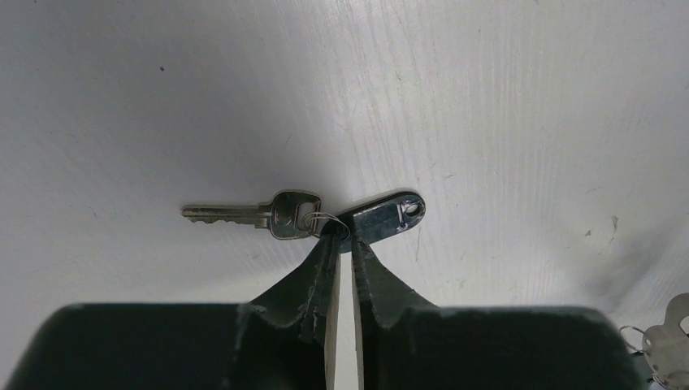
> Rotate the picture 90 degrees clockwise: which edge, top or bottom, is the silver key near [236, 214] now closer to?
Top
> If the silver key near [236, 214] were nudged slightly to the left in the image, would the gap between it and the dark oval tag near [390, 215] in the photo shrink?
No
